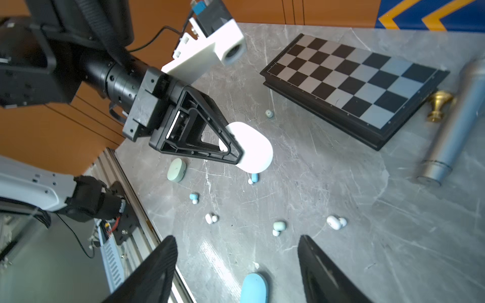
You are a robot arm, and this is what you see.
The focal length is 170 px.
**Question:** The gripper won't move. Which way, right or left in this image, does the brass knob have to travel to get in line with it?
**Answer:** Left

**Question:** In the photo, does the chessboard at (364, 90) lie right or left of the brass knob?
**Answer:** Left

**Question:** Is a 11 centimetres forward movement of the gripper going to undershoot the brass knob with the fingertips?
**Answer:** Yes

